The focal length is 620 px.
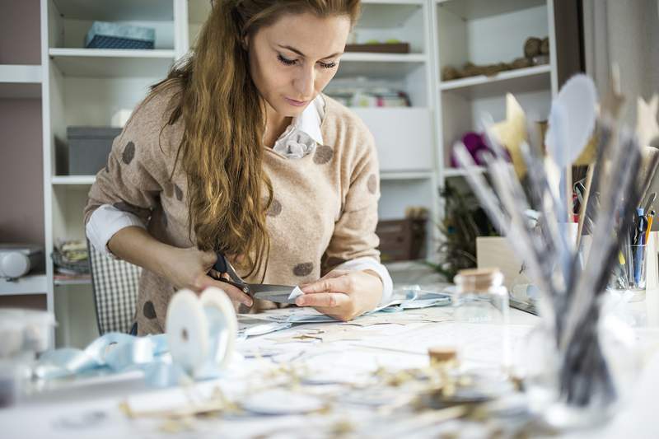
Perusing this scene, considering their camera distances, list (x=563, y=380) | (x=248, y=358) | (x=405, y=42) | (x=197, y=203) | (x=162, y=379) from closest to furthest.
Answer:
(x=563, y=380) < (x=162, y=379) < (x=248, y=358) < (x=197, y=203) < (x=405, y=42)

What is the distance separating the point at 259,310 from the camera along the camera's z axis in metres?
1.25

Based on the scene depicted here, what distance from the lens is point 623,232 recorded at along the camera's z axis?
560 mm

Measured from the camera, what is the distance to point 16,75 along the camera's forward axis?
221 cm

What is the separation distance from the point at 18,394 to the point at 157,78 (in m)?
2.18

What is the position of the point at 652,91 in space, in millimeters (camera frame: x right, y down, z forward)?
(995, -393, 1893)

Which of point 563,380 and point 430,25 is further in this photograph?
point 430,25

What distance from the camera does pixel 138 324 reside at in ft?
4.36

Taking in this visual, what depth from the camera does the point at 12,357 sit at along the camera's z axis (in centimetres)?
60

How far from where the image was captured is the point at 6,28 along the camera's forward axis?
2.49 metres

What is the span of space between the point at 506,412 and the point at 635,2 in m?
1.86

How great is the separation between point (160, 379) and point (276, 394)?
0.42 ft

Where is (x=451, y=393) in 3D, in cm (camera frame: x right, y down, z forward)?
(11, 15, 55)

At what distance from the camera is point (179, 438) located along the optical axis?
0.48m

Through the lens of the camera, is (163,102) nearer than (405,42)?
Yes

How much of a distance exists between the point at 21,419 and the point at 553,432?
0.45 m

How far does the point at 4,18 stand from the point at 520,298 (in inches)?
91.7

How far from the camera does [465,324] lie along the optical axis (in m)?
0.97

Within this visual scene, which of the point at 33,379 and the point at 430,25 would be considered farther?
the point at 430,25

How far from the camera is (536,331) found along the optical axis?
21.6 inches

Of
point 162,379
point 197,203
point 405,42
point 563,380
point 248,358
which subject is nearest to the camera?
point 563,380

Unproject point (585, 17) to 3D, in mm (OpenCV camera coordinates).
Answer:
(887, -700, 2135)

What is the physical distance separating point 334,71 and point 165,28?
170 cm
